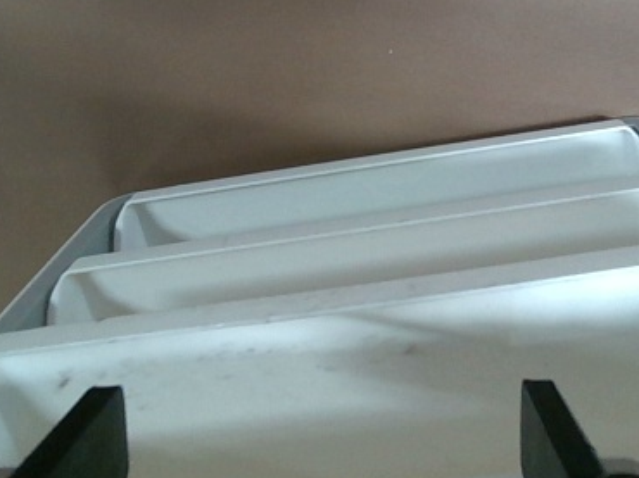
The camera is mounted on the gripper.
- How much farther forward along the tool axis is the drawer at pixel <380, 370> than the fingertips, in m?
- In the pointing direction, the distance still to close between the jaws and the drawer at pixel <380, 370> is 0.042 m.
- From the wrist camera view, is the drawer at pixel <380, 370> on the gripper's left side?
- nope
